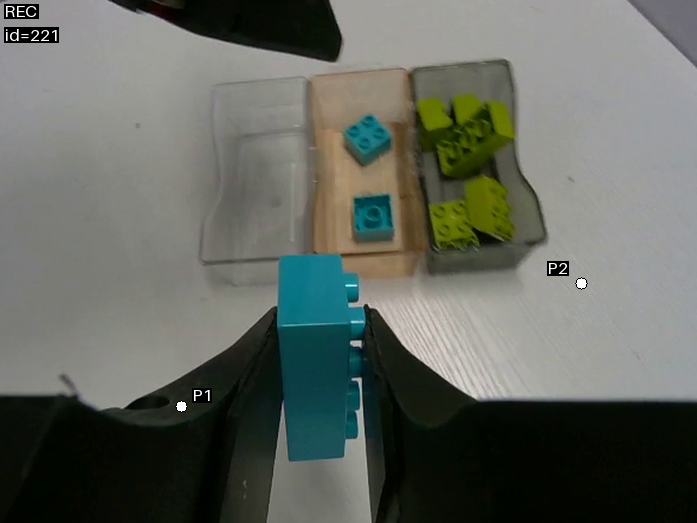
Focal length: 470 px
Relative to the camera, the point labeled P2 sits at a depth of 36.9 cm.
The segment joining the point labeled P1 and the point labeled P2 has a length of 36.5 cm.
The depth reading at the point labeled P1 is 7.2 cm.
